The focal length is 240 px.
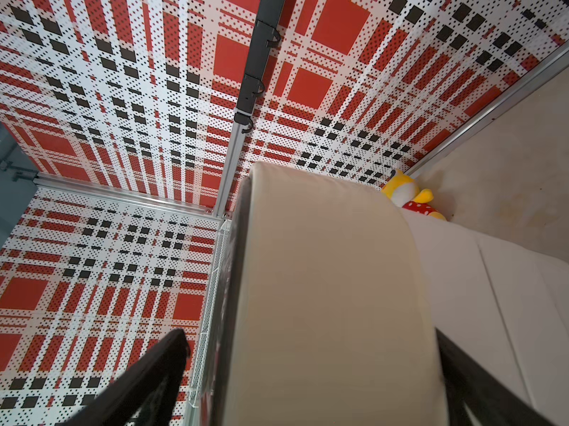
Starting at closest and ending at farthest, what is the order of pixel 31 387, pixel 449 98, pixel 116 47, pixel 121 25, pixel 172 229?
pixel 121 25 → pixel 116 47 → pixel 449 98 → pixel 31 387 → pixel 172 229

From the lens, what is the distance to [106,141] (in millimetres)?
591

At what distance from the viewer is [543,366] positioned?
0.376 feet

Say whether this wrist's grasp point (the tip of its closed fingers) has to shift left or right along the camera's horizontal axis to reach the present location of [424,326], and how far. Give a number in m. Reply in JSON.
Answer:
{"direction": "right", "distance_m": 0.040}

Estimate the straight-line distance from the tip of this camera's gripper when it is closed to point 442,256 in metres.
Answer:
0.087

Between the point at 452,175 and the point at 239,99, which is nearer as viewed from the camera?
the point at 239,99

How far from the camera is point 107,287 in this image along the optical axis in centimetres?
68.3

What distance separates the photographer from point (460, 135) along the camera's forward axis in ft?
1.670

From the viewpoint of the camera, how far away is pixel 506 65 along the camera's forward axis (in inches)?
16.53

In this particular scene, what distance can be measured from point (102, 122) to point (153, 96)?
154mm

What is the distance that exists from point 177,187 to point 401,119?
64.2 cm

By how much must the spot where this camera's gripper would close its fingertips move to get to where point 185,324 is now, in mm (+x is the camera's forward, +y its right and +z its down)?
(613, -289, 250)

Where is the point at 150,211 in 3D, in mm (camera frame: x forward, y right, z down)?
(809, -433, -7)

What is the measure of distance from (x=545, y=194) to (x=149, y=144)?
30.55 inches

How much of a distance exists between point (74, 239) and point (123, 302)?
0.712 ft

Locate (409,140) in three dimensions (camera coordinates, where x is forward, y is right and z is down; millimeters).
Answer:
(581, 316, -172)

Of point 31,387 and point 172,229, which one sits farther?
point 172,229

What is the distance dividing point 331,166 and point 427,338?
61.5 cm

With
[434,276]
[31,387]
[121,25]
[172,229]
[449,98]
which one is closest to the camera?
[434,276]

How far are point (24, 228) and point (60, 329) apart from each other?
270 millimetres

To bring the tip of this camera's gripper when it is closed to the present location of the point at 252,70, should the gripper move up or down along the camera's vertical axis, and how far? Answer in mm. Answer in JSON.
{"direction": "up", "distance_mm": 269}

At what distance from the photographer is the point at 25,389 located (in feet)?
1.818

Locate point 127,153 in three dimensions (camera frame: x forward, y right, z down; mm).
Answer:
(625, -395, -140)

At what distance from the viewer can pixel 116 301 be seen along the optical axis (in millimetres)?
675

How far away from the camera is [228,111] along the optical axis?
50.4 centimetres

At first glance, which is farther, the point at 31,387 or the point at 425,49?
the point at 31,387

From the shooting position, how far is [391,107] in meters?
0.501
